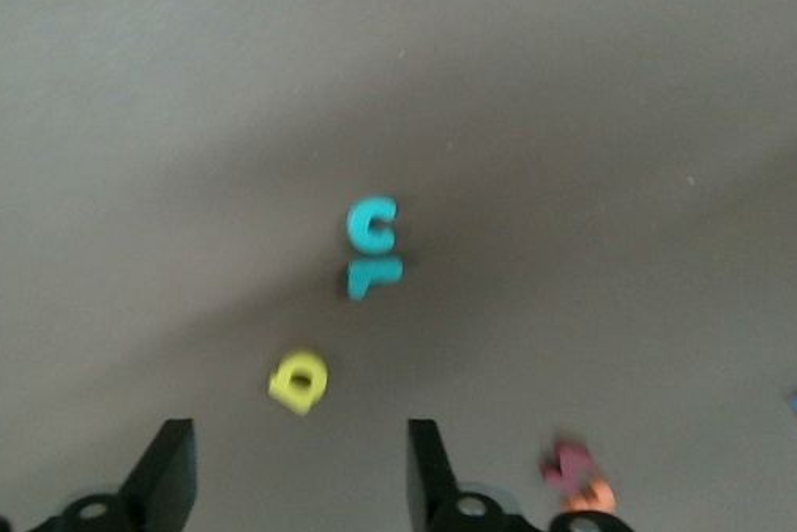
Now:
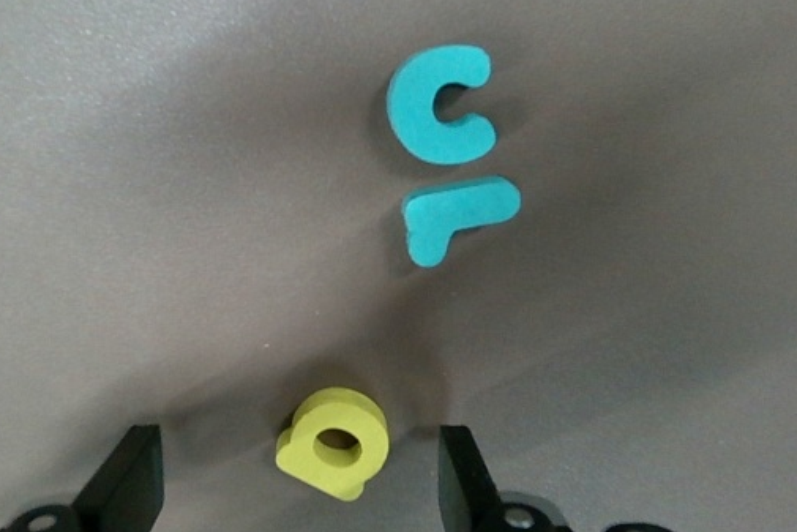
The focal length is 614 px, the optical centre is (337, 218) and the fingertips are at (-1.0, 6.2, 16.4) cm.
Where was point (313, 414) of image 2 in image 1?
[289, 363]
